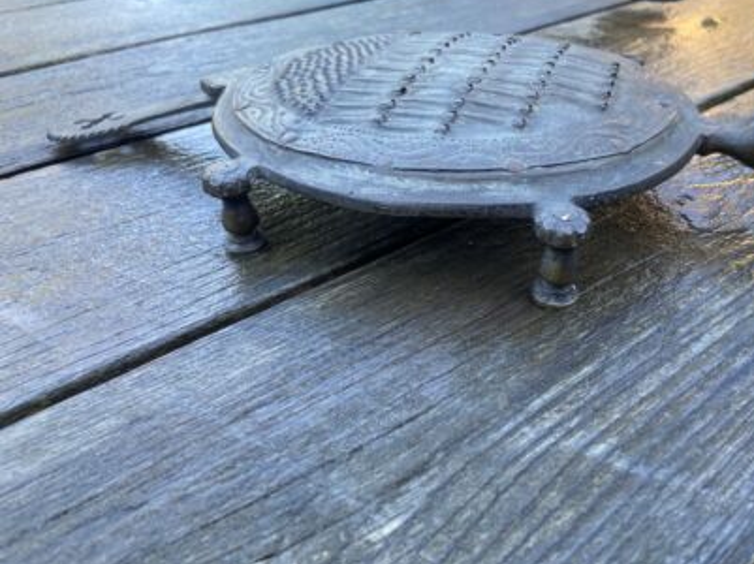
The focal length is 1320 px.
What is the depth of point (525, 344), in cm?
51.8
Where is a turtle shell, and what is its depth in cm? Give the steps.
Position in the image: (457, 104)
Edge pixels: (232, 100), (694, 108)
Size in the image = √((694 − 232)² + (108 − 100)²) = 462 px
Real size ≈ 20.1 cm
Distance = focal length × real size ÷ size in the image = 1320 × 20.1 ÷ 462 = 57.4 cm
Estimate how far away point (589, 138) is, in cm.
55.1
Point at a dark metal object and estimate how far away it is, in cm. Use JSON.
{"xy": [474, 134], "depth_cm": 54.7}
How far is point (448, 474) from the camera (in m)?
0.46
